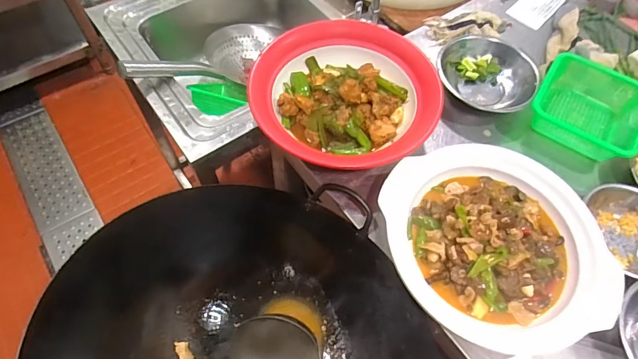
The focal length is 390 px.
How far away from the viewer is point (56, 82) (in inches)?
72.81

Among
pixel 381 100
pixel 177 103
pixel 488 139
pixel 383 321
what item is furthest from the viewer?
pixel 177 103

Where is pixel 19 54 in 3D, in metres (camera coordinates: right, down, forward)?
(-1.343, -0.560, 1.756)

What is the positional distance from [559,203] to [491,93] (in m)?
0.270

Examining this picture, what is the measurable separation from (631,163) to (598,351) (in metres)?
0.318

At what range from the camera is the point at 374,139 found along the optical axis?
64.5cm

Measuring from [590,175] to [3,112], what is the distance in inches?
85.96

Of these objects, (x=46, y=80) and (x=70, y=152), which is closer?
(x=70, y=152)

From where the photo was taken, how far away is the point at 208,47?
1.009 m

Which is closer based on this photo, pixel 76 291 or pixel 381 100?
pixel 76 291

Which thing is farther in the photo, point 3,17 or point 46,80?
point 46,80

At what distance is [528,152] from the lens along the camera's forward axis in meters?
0.712

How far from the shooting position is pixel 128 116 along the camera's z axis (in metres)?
1.712

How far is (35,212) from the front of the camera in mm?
1496

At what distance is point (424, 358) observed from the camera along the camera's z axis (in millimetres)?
485

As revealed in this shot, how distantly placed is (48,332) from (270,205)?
0.998ft

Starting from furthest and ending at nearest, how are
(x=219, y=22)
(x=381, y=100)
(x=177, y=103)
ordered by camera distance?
(x=219, y=22)
(x=177, y=103)
(x=381, y=100)

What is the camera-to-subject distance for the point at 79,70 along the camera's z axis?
189.2 centimetres

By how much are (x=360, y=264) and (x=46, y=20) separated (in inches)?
76.77

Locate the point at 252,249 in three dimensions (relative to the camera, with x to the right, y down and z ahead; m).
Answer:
(-0.099, 0.105, 0.589)

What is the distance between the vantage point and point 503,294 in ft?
1.744

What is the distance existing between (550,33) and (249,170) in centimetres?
114.5

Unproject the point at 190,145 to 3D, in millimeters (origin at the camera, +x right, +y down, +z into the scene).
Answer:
(-232, -62, 711)
